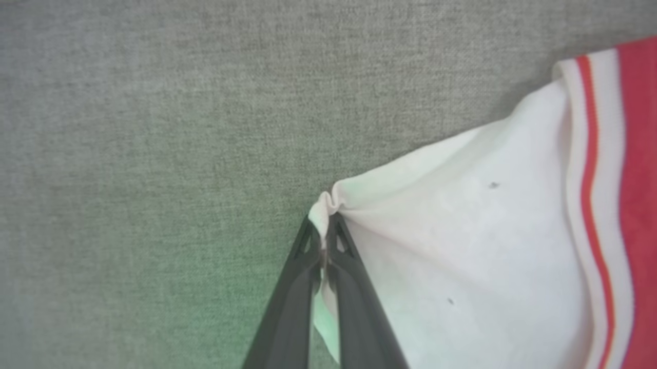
Point x=178, y=76 has a depth from the camera of 0.084 m.
The camera sees point x=398, y=207 at a depth of 0.086 m.
The distance from point x=178, y=76 to point x=174, y=105 is 0.010 m.
Measured in 3D, the distance from point x=456, y=334 to point x=477, y=160 is 0.069 m.
Measured from the camera, point x=481, y=132 is 0.082 m away.
Point x=128, y=313 sits 0.098 m from the camera.
From where the picture was taken, point x=174, y=105 is about 0.085 m away.
